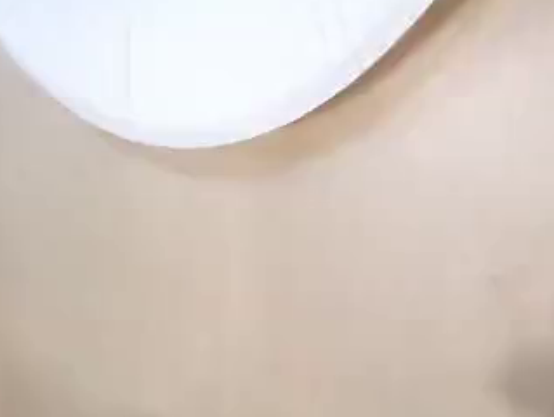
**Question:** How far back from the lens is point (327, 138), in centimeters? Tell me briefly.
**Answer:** Point (327, 138) sits 10.4 centimeters from the camera.

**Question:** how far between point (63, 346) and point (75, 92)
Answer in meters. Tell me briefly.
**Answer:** Between point (63, 346) and point (75, 92), the distance is 0.087 meters.

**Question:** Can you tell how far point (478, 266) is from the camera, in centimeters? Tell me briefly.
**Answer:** Point (478, 266) appears at a camera distance of 9.4 centimeters.

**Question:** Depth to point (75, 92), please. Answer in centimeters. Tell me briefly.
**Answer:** The camera is separated from point (75, 92) by 13.6 centimeters.

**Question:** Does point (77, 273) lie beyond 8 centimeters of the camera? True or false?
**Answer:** True

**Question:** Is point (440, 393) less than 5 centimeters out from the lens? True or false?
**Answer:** False

